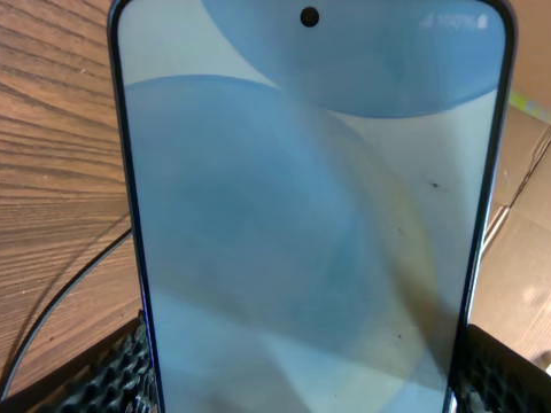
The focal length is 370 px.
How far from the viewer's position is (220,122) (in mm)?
77

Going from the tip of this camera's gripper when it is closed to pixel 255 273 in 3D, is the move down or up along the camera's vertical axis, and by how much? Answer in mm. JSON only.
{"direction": "up", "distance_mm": 19}

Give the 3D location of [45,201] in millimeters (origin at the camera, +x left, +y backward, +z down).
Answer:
(119, -204, -3)

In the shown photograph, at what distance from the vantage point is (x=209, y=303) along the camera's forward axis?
8.7 cm

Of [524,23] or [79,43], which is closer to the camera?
[79,43]

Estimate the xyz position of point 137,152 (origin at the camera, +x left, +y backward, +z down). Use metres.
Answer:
(0.029, -0.081, -0.011)

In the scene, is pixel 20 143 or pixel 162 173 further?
pixel 20 143

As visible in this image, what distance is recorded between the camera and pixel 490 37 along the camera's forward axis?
2.61 inches

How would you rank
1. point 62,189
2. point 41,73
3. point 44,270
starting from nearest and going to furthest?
point 41,73
point 62,189
point 44,270

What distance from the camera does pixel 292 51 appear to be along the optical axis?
7.2 cm

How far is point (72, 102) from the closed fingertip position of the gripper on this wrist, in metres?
0.162

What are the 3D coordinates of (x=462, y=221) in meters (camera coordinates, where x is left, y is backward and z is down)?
(-0.040, -0.076, 0.003)

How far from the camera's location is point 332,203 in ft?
0.259

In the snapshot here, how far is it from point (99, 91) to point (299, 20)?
0.159 m

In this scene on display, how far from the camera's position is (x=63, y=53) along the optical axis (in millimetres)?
170

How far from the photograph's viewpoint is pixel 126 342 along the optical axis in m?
0.081

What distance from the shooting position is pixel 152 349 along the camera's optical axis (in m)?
0.091

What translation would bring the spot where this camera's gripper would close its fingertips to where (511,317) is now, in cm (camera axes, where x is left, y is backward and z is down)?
(-56.6, -75.7, 23.6)

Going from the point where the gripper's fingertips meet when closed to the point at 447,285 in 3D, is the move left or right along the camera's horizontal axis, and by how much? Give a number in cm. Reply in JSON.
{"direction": "right", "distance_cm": 3.0}

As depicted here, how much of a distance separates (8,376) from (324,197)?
0.267m

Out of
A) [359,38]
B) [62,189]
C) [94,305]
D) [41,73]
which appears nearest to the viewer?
[359,38]

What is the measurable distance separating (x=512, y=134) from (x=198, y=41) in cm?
97.3

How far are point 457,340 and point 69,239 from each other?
0.226 m

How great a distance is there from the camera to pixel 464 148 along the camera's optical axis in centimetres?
7.2

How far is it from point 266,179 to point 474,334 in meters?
0.058

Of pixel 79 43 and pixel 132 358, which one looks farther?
pixel 79 43
